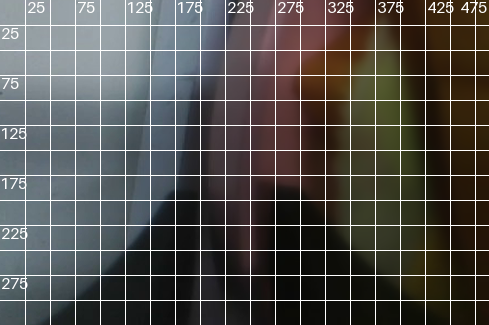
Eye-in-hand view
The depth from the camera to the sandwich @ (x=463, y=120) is 11.5 centimetres.
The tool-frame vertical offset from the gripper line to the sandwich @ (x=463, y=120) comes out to 2.5 centimetres up.
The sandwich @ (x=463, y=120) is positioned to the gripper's right.
